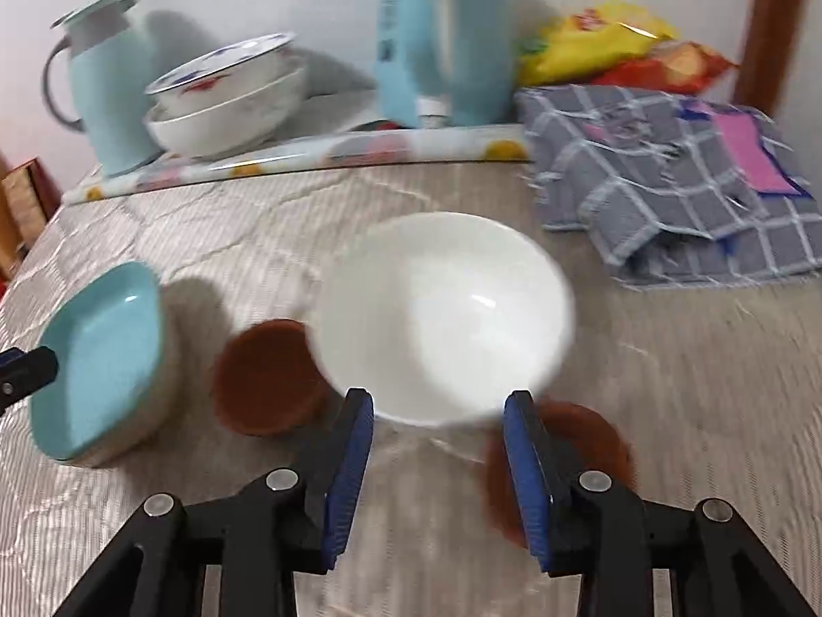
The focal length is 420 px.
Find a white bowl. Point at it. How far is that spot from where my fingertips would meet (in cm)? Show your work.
Where the fingertips would meet: at (442, 410), depth: about 12.9 cm
White bowl: at (443, 314), depth: about 23.9 cm
Ahead = object depth - fingertip depth = 23.9 - 12.9 = 11.0 cm
Right of the fingertips: about 0.1 cm
Down from the fingertips: about -2.5 cm
Straight-line distance = sqrt(ahead^2 + right^2 + down^2) = sqrt(11.0^2 + 0.1^2 + (-2.5)^2) = 11.3 cm
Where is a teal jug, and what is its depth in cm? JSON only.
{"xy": [126, 62], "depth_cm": 34.3}
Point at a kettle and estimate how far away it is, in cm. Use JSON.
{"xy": [443, 66], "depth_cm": 29.8}
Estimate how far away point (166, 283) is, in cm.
29.7
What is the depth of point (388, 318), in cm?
23.2
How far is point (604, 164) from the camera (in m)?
0.256
